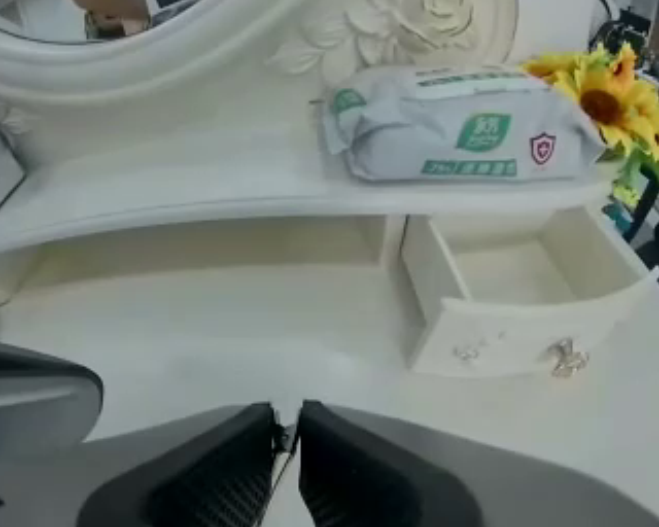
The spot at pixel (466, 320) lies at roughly 15.1 centimetres from the camera.
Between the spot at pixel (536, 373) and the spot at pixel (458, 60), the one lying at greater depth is the spot at pixel (458, 60).
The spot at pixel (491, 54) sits 23.2 centimetres from the camera.
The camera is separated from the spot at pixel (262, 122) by 25.6 centimetres.
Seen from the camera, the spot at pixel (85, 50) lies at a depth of 17.2 centimetres.
